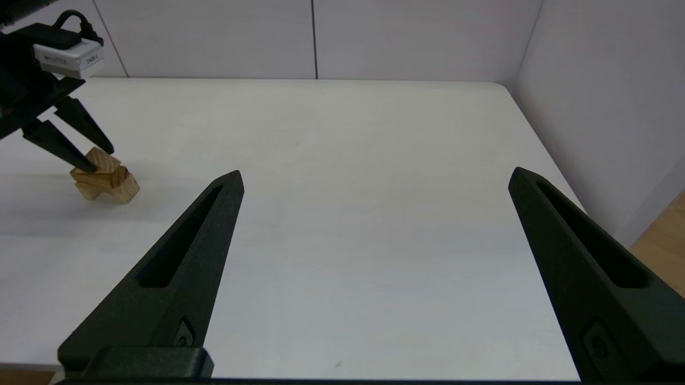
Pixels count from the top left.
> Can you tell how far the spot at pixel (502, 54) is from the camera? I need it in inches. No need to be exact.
25 inches
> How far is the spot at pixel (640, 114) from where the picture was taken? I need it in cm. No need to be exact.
37 centimeters
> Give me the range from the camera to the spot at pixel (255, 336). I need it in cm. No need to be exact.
30 centimeters
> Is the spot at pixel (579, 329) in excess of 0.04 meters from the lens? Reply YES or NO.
YES
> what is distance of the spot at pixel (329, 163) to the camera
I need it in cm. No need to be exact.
50 centimeters
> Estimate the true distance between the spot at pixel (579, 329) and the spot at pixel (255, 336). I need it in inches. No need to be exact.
11 inches
